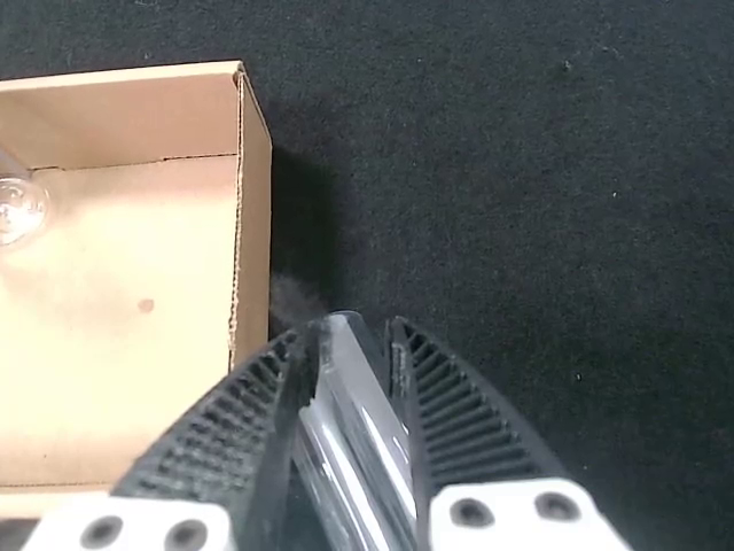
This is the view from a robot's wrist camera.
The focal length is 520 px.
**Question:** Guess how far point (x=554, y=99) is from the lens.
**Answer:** 8.9 in

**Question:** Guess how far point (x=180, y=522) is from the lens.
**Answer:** 2.9 in

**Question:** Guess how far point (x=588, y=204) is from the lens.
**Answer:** 8.2 in

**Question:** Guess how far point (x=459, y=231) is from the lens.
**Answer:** 8.3 in

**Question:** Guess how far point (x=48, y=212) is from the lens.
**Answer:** 9.2 in

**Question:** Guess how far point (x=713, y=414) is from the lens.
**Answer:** 7.1 in

